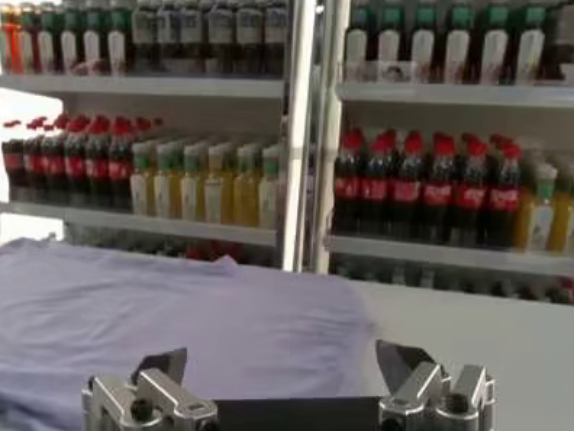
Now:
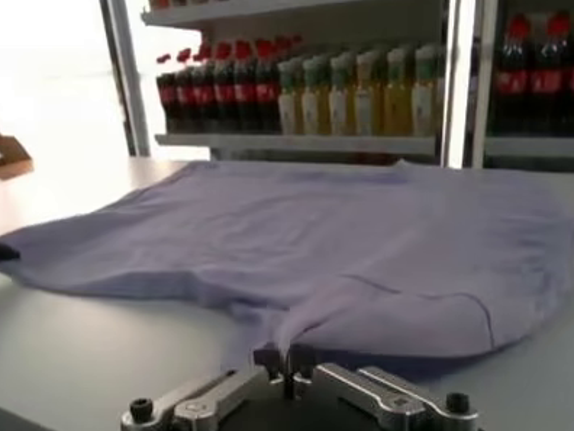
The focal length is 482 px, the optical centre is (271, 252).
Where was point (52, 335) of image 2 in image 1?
out of view
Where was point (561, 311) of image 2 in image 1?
hidden
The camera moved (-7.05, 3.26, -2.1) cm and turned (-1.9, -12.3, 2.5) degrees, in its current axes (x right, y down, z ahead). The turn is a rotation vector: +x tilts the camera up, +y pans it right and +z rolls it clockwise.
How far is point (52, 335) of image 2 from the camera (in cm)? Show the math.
Match in image 1: out of view, so can't triangulate
Depth ≈ 38.4 cm
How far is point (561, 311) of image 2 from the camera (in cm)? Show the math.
Match in image 1: hidden, so can't triangulate
Depth ≈ 35.2 cm
